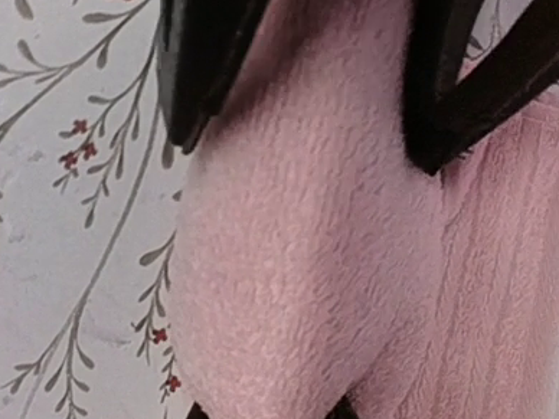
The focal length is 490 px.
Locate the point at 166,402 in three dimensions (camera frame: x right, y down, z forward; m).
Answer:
(-0.028, 0.049, 0.117)

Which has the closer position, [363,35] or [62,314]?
[363,35]

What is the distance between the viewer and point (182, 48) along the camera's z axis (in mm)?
61

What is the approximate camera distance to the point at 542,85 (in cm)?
7.8

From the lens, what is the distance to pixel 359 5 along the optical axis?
85 mm

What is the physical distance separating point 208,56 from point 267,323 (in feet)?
0.134

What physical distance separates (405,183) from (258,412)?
1.95 inches

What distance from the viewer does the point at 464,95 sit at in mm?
90

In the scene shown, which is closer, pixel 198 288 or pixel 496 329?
pixel 198 288

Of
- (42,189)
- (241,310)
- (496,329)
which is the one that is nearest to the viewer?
(241,310)

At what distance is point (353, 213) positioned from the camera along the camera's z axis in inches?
3.21

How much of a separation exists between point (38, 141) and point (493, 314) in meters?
0.133

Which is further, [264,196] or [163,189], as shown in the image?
[163,189]

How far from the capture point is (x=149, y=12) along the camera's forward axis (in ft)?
0.381

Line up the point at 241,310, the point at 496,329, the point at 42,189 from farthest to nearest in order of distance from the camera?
the point at 496,329
the point at 42,189
the point at 241,310

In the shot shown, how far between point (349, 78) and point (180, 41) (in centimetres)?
3.4

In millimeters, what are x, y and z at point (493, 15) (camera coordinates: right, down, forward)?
(73, -64, 146)

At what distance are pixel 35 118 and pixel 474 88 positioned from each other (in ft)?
0.327

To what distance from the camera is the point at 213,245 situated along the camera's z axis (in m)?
0.080

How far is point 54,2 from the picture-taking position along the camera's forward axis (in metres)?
0.109

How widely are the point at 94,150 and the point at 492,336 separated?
0.122 metres

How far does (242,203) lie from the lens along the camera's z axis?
0.260ft

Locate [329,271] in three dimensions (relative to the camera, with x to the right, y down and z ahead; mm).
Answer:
(8, 10, 78)
